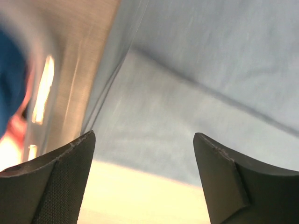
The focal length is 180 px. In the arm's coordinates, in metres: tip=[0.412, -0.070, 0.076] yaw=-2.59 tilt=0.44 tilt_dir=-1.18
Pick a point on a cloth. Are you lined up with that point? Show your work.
Cloth: pixel (196, 107)
Spot straight below the gripper: (142, 104)
Gap right in the picture ≈ 0.063 m
Gap up in the picture ≈ -0.005 m
Picture right, in the arm's axes = (cos(yaw), sin(yaw)) = (cos(-2.59), sin(-2.59)) = (-0.852, -0.524)
Picture up, in the arm's axes = (-sin(yaw), cos(yaw)) = (0.524, -0.852)
Move = gap right * picture right + gap up * picture up = 0.063 * (-0.852, -0.524) + (-0.005) * (0.524, -0.852) = (-0.056, -0.029) m
Goal = tip + move = (0.412, -0.070) + (-0.056, -0.029) = (0.356, -0.099) m
Distance to move = sqrt((-0.056)^2 + (-0.029)^2) = 0.063 m
Lined up (within 0.02 m)? 0.063 >= 0.02, so no
